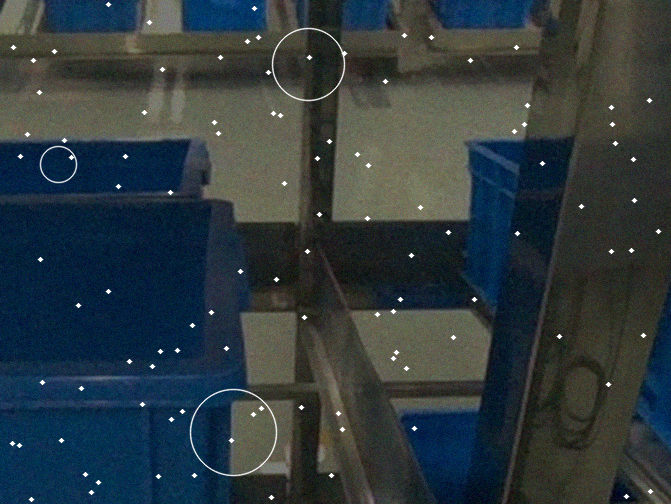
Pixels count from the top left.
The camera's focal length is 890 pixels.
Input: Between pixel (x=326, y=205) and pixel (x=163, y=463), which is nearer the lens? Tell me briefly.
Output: Of pixel (x=163, y=463) and pixel (x=326, y=205), nearest the camera position is pixel (x=163, y=463).
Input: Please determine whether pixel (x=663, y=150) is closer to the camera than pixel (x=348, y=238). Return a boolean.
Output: True
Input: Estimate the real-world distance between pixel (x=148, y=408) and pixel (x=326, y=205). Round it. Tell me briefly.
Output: The straight-line distance between pixel (x=148, y=408) and pixel (x=326, y=205) is 70 centimeters.
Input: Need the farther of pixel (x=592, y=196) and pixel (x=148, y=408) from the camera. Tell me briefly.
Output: Seen from the camera, of pixel (x=592, y=196) and pixel (x=148, y=408) the further one is pixel (x=148, y=408).
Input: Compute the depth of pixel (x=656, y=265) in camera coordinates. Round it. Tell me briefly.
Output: Along the camera's viewing axis, pixel (x=656, y=265) is 26 centimeters out.
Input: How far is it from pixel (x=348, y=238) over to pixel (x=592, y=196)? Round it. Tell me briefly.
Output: Straight-line distance, pixel (x=348, y=238) to pixel (x=592, y=196): 85 centimeters.
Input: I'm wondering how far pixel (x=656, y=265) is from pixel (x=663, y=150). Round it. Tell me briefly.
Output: Taking depth into account, pixel (x=663, y=150) and pixel (x=656, y=265) are 4 centimeters apart.
